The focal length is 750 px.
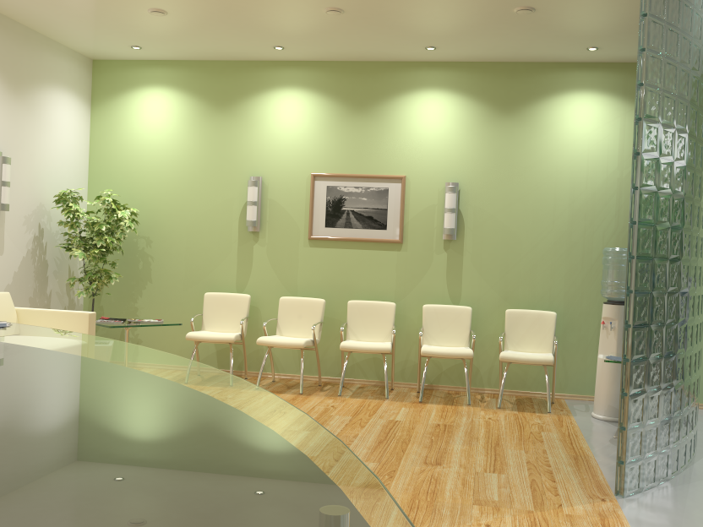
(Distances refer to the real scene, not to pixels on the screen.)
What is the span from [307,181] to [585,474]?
431 centimetres

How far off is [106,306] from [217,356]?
1386mm

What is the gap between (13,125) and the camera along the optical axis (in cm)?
705

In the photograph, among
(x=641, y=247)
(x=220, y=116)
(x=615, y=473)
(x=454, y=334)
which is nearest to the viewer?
(x=641, y=247)

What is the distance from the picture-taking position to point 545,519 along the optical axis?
3.88 metres

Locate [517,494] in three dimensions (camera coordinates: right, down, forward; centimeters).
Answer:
(96, 134, 429)

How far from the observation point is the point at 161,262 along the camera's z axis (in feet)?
26.9

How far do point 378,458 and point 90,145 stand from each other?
17.2ft

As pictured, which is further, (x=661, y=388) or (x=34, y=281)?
(x=34, y=281)

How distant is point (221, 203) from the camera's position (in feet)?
26.4

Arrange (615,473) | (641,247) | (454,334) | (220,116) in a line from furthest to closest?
1. (220,116)
2. (454,334)
3. (615,473)
4. (641,247)

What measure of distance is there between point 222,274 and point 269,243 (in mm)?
620

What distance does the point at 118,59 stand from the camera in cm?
826

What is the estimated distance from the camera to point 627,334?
14.1 ft

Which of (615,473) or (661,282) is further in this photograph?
(615,473)

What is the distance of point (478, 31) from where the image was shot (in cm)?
657

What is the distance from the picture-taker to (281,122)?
26.0 ft

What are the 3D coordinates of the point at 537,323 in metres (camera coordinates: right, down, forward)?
(1.81, 0.59, 7.22)

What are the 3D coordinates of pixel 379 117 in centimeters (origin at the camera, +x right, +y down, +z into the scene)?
(29, -150, 774)

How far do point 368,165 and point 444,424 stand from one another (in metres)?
2.95

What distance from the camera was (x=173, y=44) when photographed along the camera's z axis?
7.53 m

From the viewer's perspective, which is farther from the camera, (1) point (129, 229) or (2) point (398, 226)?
(1) point (129, 229)

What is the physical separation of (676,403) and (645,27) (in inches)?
92.2
